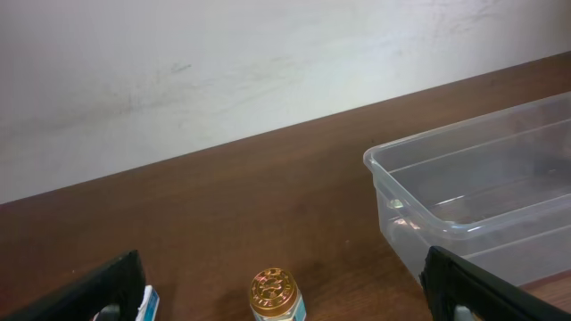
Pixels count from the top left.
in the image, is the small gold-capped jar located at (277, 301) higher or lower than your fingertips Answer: lower
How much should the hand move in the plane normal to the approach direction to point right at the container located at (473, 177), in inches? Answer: right: 8.6 inches, down: 3.7 inches
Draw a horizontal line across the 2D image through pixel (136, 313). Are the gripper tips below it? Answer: no
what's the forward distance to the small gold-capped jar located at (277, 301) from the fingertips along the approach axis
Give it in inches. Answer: 3.0 inches
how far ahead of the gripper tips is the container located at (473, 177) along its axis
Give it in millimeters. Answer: 225 millimeters
